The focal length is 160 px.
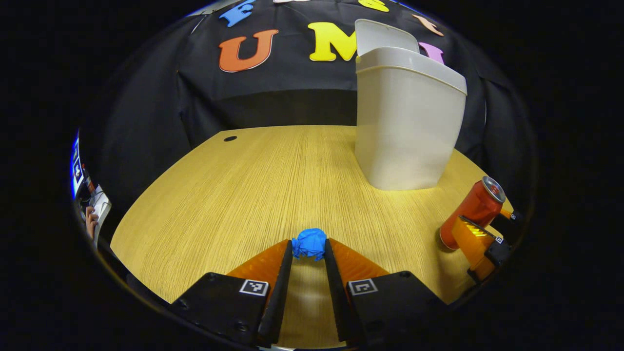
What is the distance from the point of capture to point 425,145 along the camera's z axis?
20.0 cm

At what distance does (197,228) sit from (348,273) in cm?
22.8

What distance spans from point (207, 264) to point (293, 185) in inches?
8.20

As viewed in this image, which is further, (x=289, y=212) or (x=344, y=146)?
(x=344, y=146)

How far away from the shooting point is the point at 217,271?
13.4 cm

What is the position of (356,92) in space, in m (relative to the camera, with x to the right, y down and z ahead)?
(0.184, -0.388, 0.515)

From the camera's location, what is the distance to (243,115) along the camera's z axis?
60.1cm

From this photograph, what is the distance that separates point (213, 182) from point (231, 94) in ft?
1.690

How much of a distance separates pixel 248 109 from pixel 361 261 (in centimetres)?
70.8

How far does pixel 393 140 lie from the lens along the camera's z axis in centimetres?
20.8

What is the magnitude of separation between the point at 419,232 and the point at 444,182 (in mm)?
210

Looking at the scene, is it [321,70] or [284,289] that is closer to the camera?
[284,289]

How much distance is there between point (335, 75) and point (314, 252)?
2.158 ft

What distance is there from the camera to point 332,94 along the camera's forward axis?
0.529 metres

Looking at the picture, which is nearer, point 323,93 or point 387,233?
point 387,233

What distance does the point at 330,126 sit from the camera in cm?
60.3

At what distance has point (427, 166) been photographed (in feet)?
0.742

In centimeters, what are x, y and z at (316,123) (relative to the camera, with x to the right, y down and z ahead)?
(2.6, -26.3, 61.7)

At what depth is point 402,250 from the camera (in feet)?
0.522

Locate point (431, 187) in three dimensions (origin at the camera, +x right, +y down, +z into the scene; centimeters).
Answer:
(25.6, 2.2, 25.9)

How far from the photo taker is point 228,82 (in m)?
0.497

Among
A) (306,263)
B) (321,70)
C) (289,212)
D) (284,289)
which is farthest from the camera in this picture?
(321,70)

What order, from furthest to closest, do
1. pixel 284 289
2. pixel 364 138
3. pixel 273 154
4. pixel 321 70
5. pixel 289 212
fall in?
pixel 321 70
pixel 273 154
pixel 364 138
pixel 289 212
pixel 284 289
